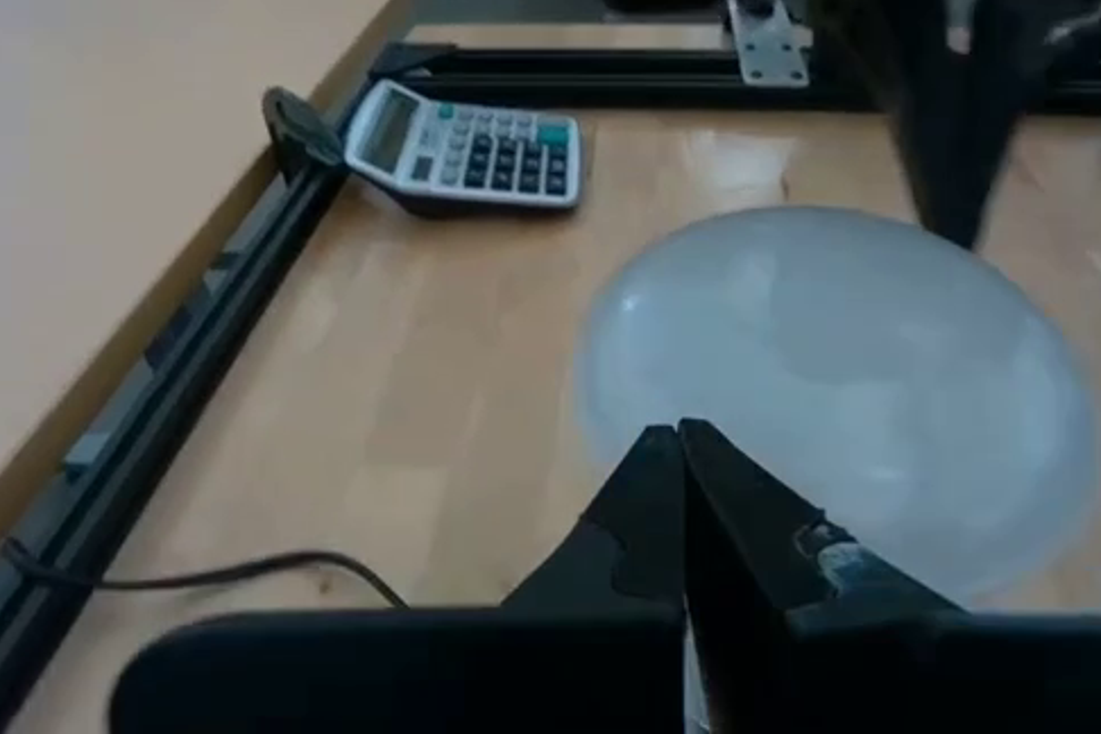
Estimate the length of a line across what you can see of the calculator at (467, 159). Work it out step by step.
Actual span ≈ 14.5 cm
Endpoints: (348, 135), (581, 182)
Span in the image = √((581 - 348)² + (182 - 135)²) = 238 px
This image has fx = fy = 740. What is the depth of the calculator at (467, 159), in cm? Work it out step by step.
Distance = focal length × actual span / span in the image = 740 × 14.5 / 238 = 45.1 cm
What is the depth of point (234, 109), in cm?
56.7
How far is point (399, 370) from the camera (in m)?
0.359
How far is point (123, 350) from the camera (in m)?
0.376
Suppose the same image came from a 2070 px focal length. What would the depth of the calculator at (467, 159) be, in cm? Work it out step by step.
Distance = focal length × actual span / span in the image = 2070 × 14.5 / 238 = 126.1 cm
